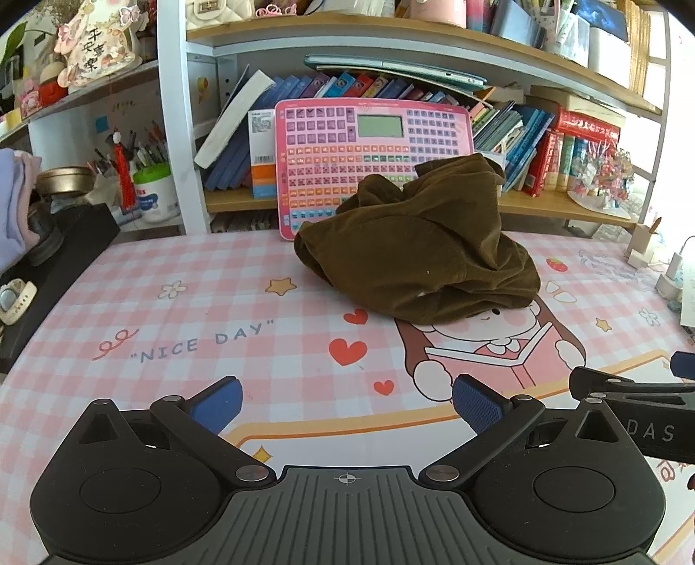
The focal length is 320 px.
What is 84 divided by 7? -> 84 divided by 7 is 12.
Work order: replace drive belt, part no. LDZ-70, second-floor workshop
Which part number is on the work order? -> LDZ-70
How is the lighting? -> Bright and fairly even
I'm trying to figure out if the surface at x=145, y=241 or the pink checked desk mat at x=183, y=312 is closer to the camera. Which? Return JSON. -> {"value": "pink checked desk mat at x=183, y=312"}
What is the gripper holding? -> The gripper isn't holding anything.
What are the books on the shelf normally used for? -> Reading and studying
Please report the distance between the lens and the surface at x=291, y=61. [centimetres] Return JSON. -> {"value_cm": 53.5}
